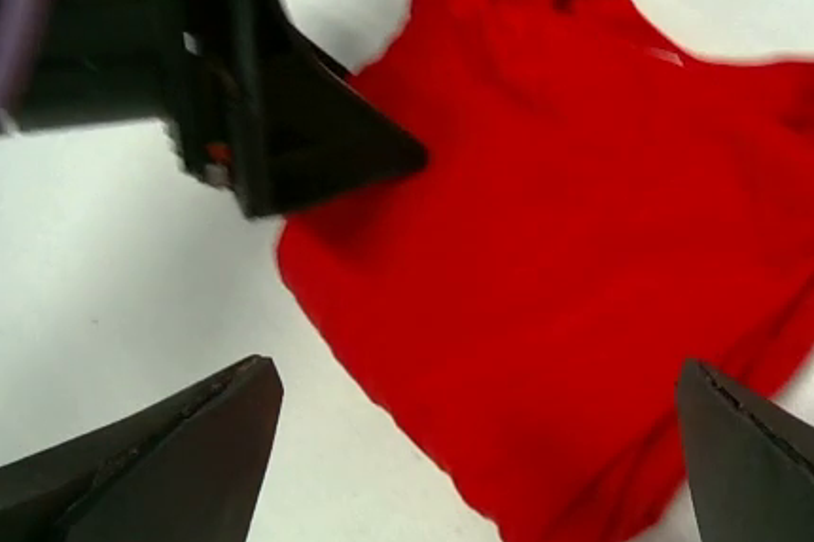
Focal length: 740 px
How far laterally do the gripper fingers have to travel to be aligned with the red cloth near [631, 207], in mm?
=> Estimate: 55 millimetres to the right.
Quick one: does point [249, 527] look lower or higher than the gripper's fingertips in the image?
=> Point [249, 527] is lower in the image.
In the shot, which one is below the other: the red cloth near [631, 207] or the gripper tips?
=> In the shot, the gripper tips are below the red cloth near [631, 207].
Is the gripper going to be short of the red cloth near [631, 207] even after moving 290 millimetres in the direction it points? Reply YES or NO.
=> NO
